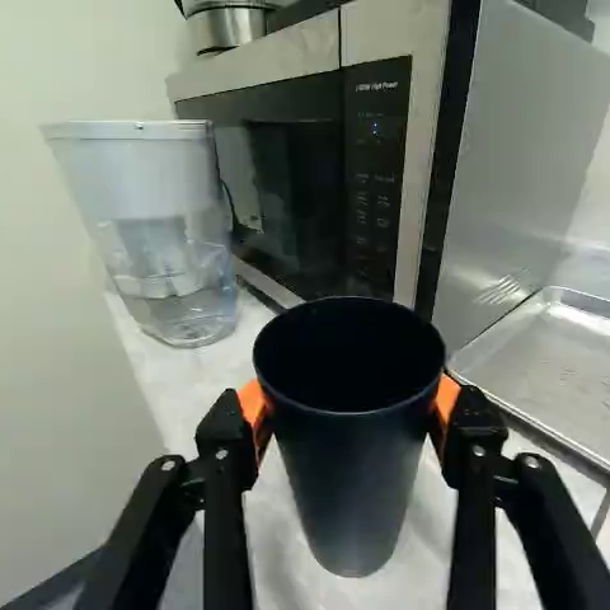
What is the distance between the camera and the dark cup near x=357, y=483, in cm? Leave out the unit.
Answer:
12.5
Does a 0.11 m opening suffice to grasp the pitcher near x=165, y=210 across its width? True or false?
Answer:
False
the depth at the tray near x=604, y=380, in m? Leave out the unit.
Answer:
0.340
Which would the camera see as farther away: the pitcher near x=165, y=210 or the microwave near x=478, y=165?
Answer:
pitcher
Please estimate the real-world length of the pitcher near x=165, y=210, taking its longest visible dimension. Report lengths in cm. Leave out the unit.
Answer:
25.5
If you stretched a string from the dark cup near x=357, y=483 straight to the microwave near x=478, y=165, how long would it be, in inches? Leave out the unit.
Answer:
8.7
